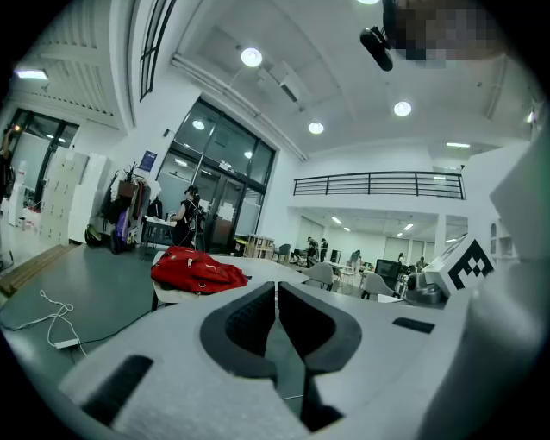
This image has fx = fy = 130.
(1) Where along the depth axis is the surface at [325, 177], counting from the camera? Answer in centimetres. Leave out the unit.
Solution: 471.3
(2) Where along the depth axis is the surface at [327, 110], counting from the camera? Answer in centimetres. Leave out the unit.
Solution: 335.7
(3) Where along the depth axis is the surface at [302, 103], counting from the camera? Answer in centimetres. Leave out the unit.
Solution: 338.8
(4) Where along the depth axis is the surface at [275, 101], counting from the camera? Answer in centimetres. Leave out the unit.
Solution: 345.7
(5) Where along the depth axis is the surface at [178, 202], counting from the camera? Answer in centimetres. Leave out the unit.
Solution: 294.4
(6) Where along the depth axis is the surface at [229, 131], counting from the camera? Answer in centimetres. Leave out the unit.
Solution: 377.5
